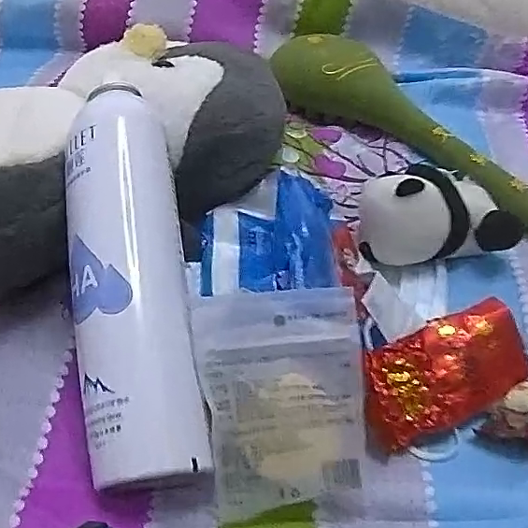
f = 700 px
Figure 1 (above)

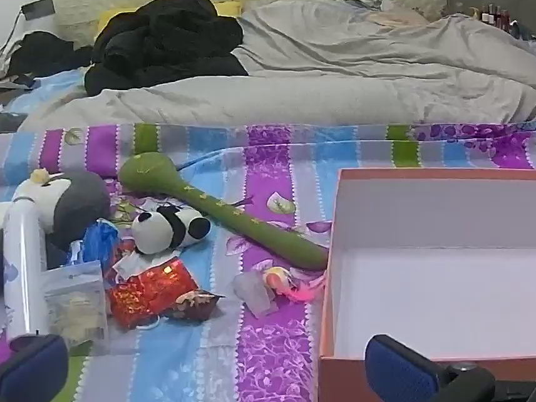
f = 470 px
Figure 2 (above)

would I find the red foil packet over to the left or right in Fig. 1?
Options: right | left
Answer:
right
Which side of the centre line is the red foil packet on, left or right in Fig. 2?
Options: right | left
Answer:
left
